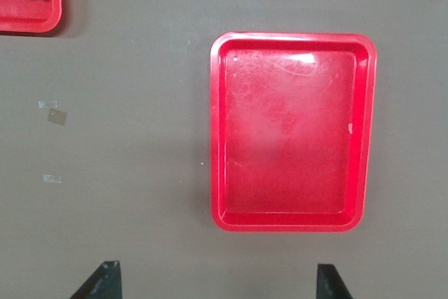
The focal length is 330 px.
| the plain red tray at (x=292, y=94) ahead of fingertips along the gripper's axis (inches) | 16 |
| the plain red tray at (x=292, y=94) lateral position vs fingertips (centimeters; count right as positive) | 10 |
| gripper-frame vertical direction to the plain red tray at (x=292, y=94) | up |
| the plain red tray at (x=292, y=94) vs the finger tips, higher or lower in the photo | higher |
